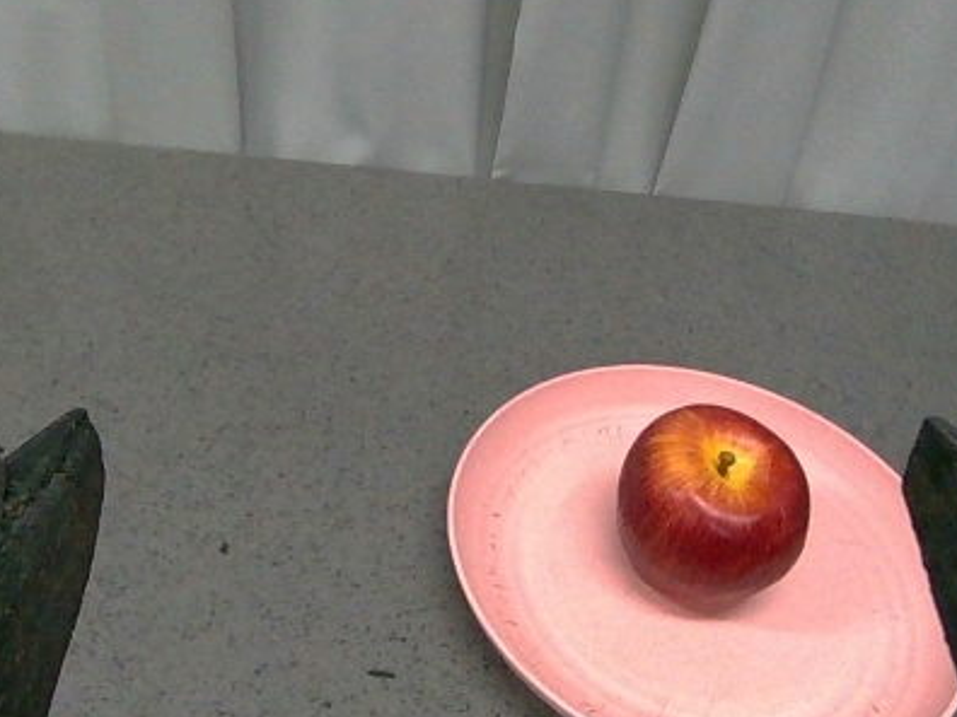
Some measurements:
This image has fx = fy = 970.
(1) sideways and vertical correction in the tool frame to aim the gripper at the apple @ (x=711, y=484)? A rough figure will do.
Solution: Right 0.11 meters, then down 0.20 meters.
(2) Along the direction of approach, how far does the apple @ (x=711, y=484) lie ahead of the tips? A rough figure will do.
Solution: 0.21 meters.
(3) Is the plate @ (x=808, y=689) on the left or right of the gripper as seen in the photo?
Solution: Right.
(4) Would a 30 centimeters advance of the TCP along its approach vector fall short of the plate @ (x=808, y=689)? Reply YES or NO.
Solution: NO.
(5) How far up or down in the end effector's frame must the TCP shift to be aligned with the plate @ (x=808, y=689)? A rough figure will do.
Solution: Down 0.28 meters.
